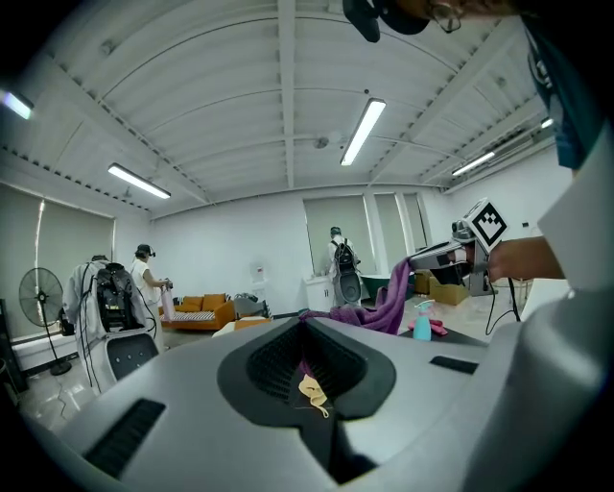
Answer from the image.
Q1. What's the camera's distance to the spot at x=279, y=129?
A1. 1.636 m

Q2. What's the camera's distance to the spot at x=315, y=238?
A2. 3.341 m

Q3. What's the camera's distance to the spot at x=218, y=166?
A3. 2.110 m

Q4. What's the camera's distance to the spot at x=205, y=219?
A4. 3.047 m

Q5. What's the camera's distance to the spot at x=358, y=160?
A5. 2.615 m

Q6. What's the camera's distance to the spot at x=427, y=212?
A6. 3.536 m

